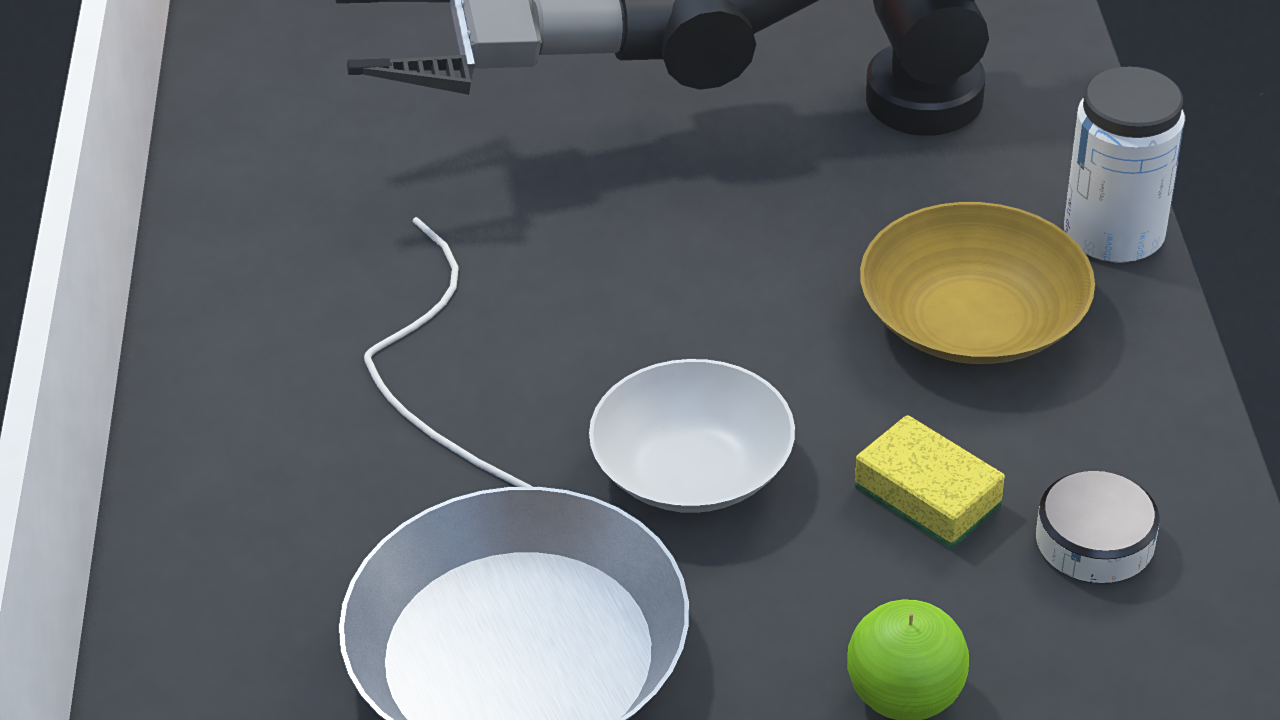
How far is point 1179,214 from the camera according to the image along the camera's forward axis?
3.345 m

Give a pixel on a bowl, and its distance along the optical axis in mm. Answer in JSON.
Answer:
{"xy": [977, 281], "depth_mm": 1877}

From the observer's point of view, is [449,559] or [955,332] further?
[955,332]

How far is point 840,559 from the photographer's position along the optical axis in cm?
167.1

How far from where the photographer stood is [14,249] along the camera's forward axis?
3372 mm

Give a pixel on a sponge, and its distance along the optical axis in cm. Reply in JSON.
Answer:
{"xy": [929, 481], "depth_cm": 167.7}

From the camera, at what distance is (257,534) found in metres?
1.707

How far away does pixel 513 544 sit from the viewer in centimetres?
167.9

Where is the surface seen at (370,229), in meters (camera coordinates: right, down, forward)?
(-0.228, -0.110, 1.955)

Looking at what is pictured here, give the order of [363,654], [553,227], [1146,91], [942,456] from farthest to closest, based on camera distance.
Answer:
[553,227] > [1146,91] > [942,456] > [363,654]

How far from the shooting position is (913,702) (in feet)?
4.992

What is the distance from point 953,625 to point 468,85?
620 mm

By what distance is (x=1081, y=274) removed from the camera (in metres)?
1.831

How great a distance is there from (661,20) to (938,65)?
9.70 inches

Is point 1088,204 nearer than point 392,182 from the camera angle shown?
Yes

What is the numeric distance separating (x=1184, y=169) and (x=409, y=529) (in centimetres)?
205.6

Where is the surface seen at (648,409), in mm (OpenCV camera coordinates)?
(6, 38, 1763)

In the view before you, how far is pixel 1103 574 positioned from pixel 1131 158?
1.186ft

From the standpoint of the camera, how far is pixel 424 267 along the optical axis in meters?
1.918
